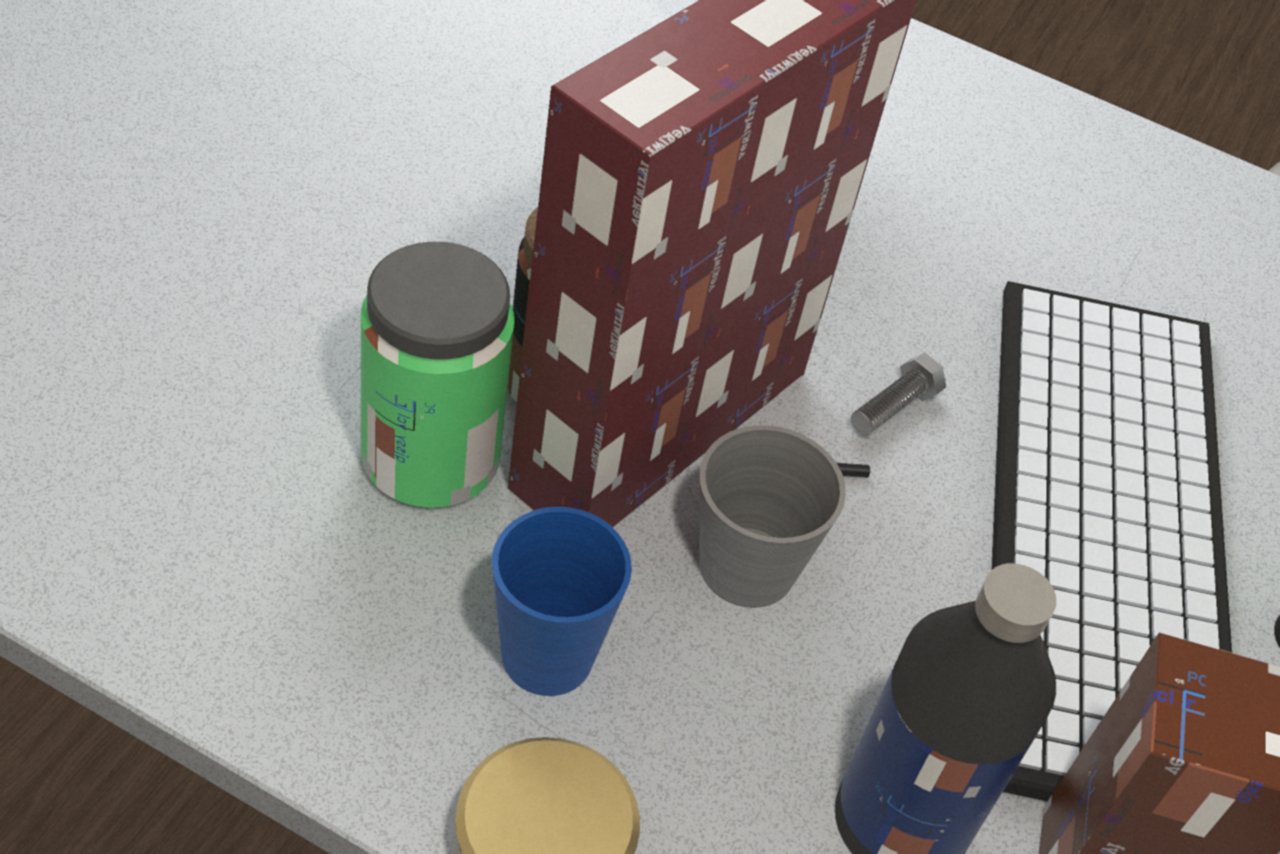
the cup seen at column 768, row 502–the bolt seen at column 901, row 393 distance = 12.5 centimeters.
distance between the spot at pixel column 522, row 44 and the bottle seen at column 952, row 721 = 64.9 centimeters.
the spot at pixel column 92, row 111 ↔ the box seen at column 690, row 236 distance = 49.8 centimeters.
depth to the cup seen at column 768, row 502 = 92.5 centimeters.
